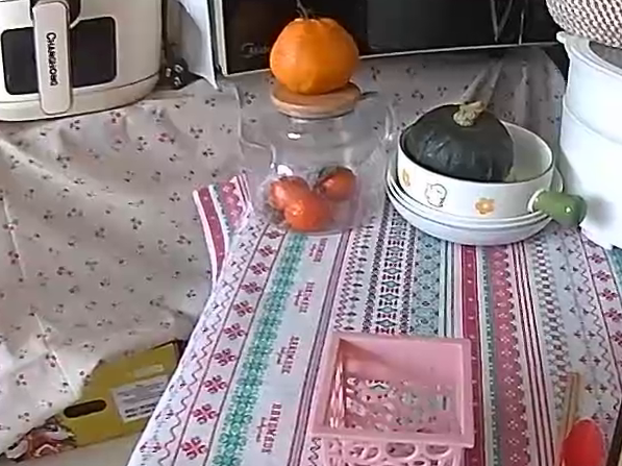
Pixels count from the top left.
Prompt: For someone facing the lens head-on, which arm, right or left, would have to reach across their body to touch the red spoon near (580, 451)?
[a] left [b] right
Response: b

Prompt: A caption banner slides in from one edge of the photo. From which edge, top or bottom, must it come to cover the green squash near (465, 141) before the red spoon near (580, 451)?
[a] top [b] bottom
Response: a

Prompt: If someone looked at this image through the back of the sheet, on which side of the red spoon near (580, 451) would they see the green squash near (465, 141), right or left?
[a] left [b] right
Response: b

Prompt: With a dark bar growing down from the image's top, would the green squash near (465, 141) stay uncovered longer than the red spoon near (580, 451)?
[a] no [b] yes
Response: a

